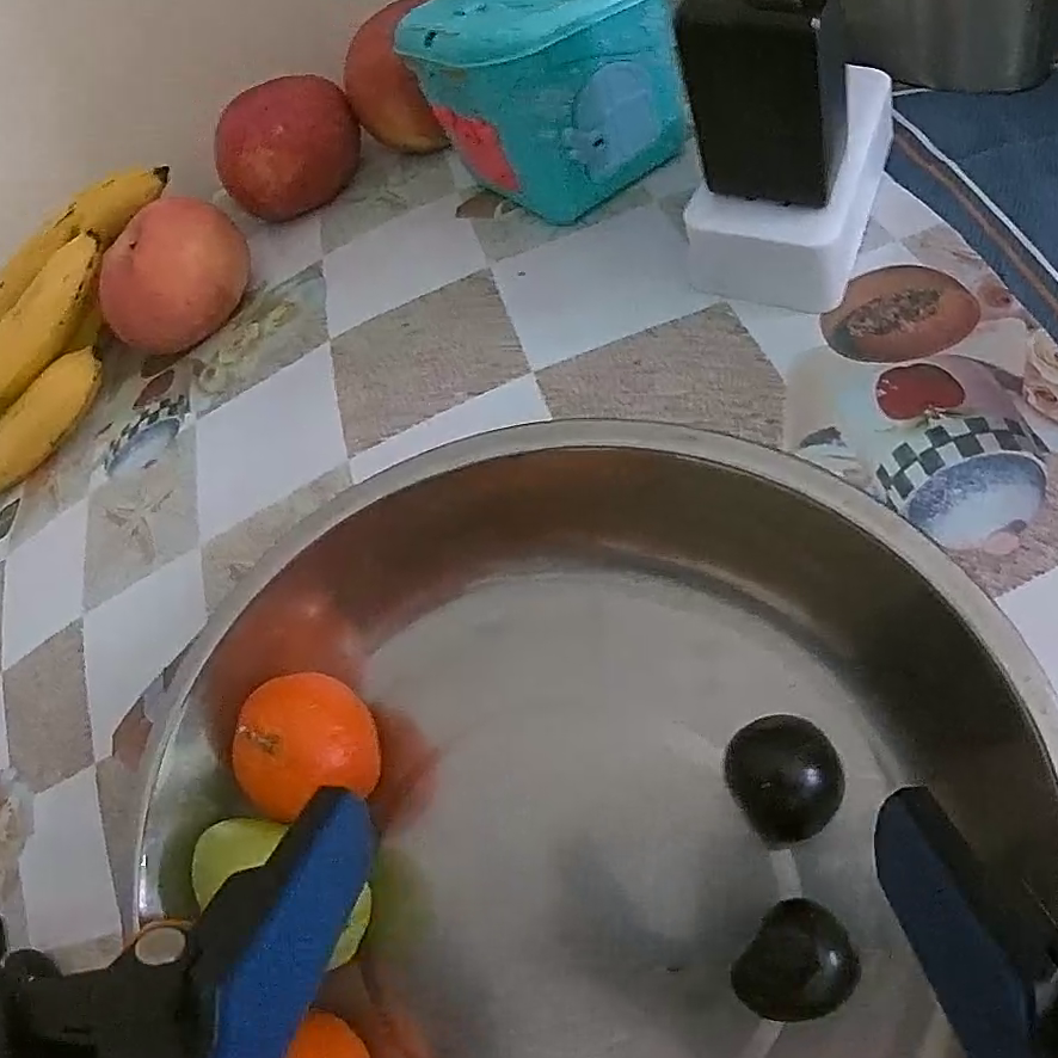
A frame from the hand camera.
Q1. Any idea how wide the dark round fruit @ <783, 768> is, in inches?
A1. Roughly 0.9 inches.

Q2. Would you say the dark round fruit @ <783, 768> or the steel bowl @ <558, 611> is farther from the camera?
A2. The steel bowl is farther.

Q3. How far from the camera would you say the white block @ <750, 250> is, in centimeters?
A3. Depth: 19.9 centimeters.

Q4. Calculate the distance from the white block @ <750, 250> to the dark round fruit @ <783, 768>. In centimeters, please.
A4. It comes to 15.0 centimeters.

